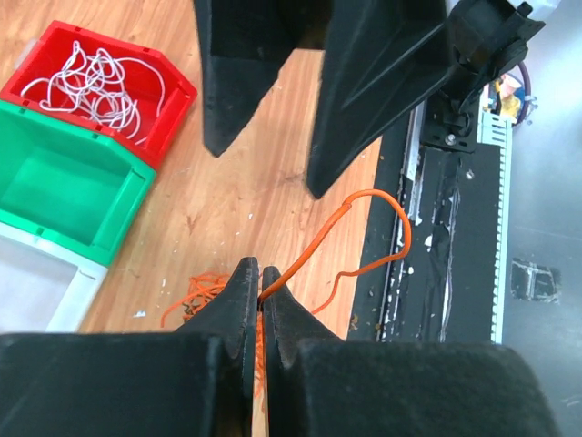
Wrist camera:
In terms of distance from the camera, by what margin does the spot at pixel (x=409, y=205) exceed the spot at pixel (x=411, y=84), in cm? Answer: Estimated 32.6 cm.
Is it more than 40 cm from the camera to the spot at pixel (x=244, y=26)? Answer: nope
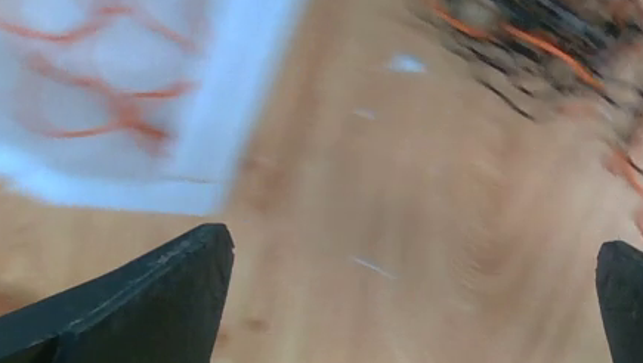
Is it more than 70 cm from the camera to the spot at pixel (x=31, y=244)? Answer: nope
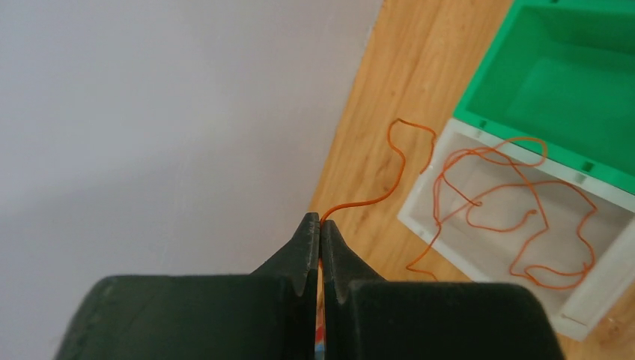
Is it more than 110 cm from the camera to the spot at pixel (x=265, y=93)? Answer: nope
